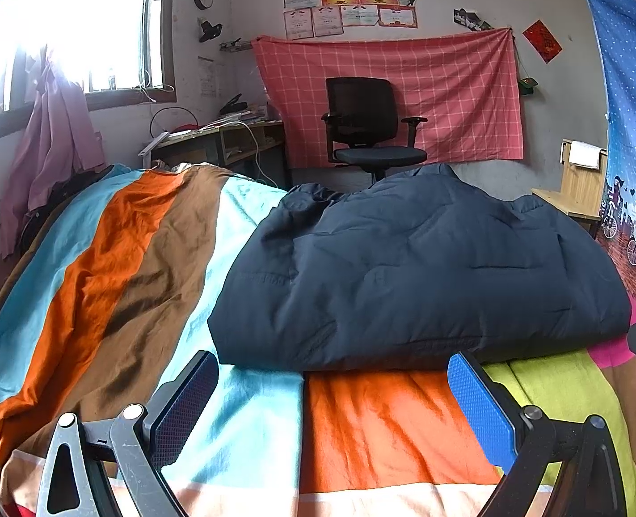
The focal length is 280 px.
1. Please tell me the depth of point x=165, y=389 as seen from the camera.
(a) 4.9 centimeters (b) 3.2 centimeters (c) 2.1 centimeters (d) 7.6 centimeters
(d) 7.6 centimeters
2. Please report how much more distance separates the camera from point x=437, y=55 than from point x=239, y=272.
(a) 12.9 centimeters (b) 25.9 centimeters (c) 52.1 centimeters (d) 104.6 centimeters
(d) 104.6 centimeters
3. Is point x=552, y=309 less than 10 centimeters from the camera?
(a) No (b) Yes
(a) No
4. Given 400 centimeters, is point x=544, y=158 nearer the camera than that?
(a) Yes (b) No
(a) Yes
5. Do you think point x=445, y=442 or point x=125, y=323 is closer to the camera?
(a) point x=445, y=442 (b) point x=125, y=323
(a) point x=445, y=442
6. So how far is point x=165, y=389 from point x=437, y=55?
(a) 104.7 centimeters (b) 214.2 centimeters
(b) 214.2 centimeters
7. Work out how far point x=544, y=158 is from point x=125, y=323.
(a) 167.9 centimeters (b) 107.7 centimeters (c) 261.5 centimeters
(c) 261.5 centimeters
